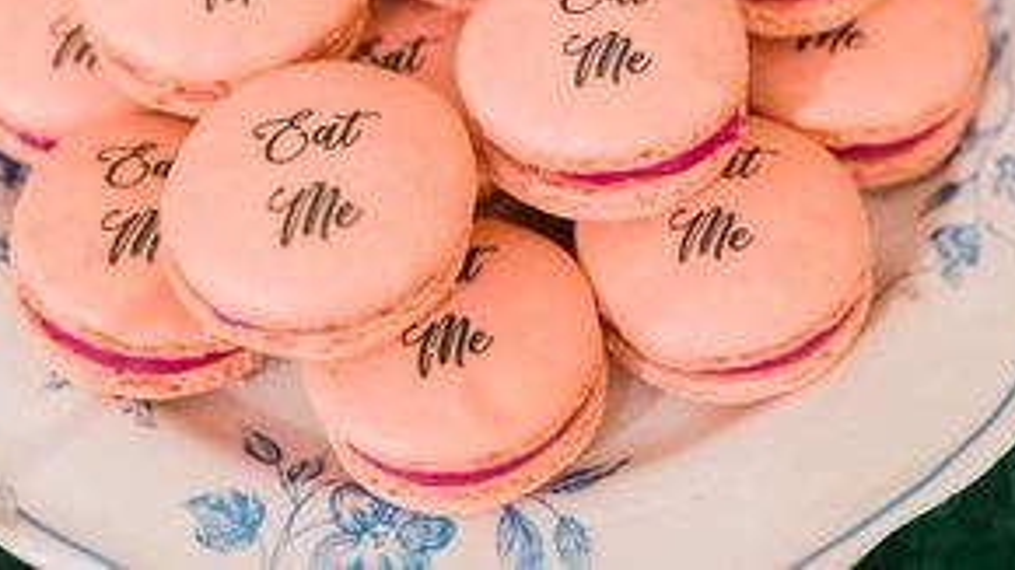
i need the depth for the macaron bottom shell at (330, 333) 421 millimetres
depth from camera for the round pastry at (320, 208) 426 millimetres
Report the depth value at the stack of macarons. 467 millimetres
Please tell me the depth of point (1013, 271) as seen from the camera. 449 millimetres
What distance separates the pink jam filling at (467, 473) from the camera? 425 millimetres
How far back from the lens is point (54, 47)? 469 millimetres
